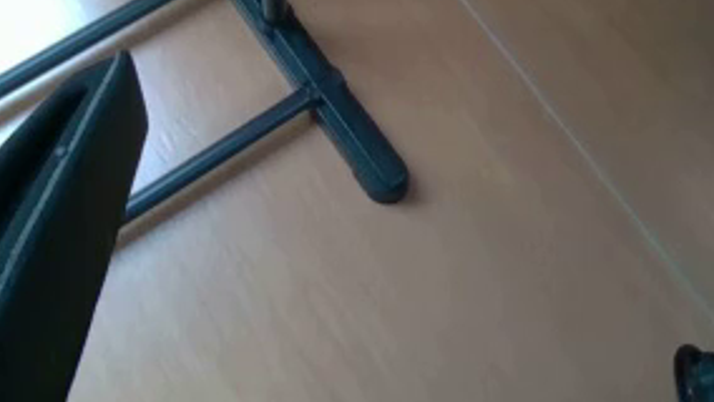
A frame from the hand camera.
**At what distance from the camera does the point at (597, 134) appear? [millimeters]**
Depth: 775 mm.

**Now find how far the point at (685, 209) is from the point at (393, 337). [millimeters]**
approx 299 mm

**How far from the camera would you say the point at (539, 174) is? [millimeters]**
That's 763 mm.

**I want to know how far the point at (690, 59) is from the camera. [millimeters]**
Its depth is about 800 mm.

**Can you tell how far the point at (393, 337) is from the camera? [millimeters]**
It's roughly 721 mm from the lens.

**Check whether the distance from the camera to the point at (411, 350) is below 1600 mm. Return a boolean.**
true

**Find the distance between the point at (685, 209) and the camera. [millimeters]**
It's roughly 765 mm from the lens.

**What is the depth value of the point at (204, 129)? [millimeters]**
About 748 mm.

